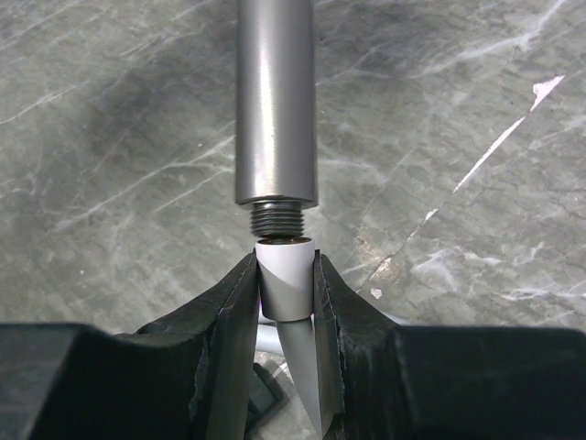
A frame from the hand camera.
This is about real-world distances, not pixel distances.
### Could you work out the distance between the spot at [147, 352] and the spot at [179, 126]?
Looks like 0.263 m.

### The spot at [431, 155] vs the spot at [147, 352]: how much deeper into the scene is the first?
Roughly 0.180 m.

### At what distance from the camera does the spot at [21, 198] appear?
The spot at [21, 198] sits about 0.297 m away.

